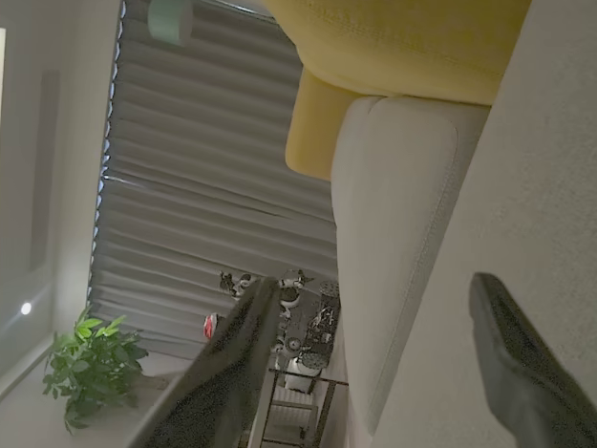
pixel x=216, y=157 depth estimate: 394 centimeters
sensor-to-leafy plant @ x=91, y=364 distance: 354 centimeters
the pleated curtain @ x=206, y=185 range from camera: 401 centimeters
